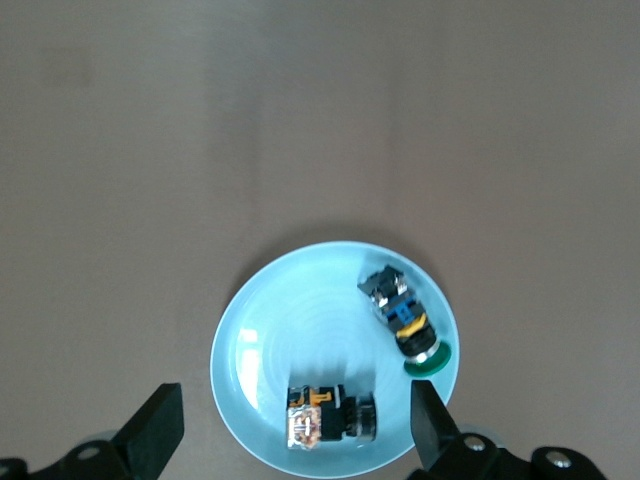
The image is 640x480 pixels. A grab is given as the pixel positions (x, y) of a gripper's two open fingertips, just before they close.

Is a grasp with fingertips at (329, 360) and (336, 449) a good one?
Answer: Yes

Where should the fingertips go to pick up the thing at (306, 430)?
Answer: [[308, 361], [345, 450]]

